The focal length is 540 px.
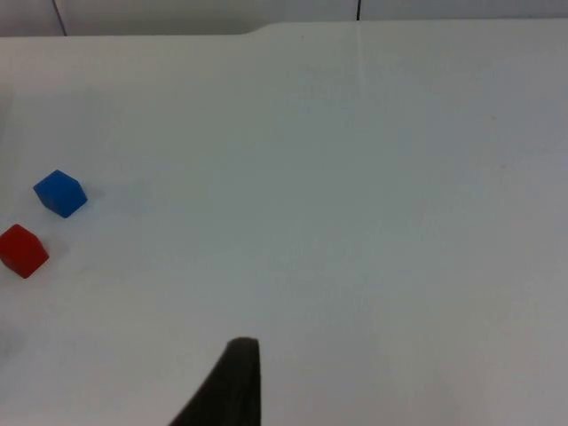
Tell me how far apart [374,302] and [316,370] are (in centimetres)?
7.9

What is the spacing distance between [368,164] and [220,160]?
0.502 feet

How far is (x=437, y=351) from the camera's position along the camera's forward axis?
1.373 ft

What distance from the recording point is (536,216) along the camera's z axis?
0.50 metres

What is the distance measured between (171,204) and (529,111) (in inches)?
15.78

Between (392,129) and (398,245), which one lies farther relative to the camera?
(392,129)

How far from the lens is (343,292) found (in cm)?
45.5

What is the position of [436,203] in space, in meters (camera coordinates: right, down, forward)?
(0.146, -0.024, 0.516)

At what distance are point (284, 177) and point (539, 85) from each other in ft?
1.07

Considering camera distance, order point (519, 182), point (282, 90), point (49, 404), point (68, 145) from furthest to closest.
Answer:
point (282, 90) > point (68, 145) > point (519, 182) > point (49, 404)

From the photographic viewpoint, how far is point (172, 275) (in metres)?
0.47

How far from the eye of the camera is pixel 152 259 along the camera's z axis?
1.580ft

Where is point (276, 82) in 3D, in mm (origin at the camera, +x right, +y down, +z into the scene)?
(-8, -174, 646)

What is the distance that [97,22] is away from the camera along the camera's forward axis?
2.436 feet

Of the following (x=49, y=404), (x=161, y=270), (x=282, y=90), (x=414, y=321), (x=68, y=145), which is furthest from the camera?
(x=282, y=90)

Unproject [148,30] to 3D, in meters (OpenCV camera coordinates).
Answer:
(-0.186, -0.275, 0.758)

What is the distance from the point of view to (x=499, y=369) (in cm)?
40.8

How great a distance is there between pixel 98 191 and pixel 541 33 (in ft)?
1.91

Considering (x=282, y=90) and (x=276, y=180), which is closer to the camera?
(x=276, y=180)

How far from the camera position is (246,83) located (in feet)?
2.12

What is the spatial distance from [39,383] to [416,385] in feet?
0.92

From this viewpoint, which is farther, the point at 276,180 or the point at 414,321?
the point at 276,180

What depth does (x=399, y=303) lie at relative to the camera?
0.45m
